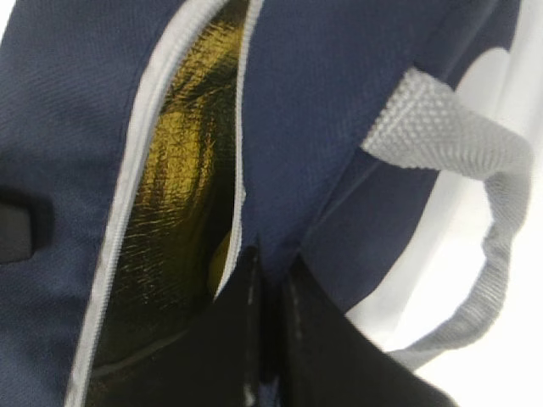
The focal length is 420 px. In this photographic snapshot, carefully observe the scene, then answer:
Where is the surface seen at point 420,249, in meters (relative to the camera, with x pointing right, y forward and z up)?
(0.107, 0.305, -0.045)

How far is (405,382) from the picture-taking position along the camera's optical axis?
0.060m

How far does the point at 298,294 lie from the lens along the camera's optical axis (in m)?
0.089

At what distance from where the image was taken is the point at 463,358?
0.296 m

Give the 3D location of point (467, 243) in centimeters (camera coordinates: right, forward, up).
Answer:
(13.7, 29.8, -4.0)

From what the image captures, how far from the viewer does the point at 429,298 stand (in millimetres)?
309

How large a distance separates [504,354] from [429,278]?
2.63 inches

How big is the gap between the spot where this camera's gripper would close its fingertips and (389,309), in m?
0.223

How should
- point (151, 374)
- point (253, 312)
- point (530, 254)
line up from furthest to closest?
point (530, 254), point (253, 312), point (151, 374)

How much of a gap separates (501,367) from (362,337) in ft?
0.887

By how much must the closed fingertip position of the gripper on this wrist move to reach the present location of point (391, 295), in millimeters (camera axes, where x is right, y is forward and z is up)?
(89, 190, -55)

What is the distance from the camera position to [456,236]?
0.988 ft

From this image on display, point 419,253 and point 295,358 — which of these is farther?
point 419,253

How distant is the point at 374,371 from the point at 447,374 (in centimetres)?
28.3

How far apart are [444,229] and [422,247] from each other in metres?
0.020

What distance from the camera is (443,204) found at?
297 mm

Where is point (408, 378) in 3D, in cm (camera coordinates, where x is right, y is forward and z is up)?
(2.0, 6.2, -2.8)

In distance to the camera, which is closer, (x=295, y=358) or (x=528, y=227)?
(x=295, y=358)

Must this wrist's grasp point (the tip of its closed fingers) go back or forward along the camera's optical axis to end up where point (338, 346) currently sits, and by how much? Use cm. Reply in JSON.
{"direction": "back", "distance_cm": 5.0}

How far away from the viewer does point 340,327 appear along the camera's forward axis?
0.077m

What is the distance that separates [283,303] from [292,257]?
0.73 inches

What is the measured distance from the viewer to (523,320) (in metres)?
0.280

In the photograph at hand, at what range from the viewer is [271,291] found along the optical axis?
103 mm

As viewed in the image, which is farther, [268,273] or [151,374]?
[268,273]

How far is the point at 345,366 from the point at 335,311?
0.063ft

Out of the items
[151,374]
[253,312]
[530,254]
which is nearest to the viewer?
[151,374]
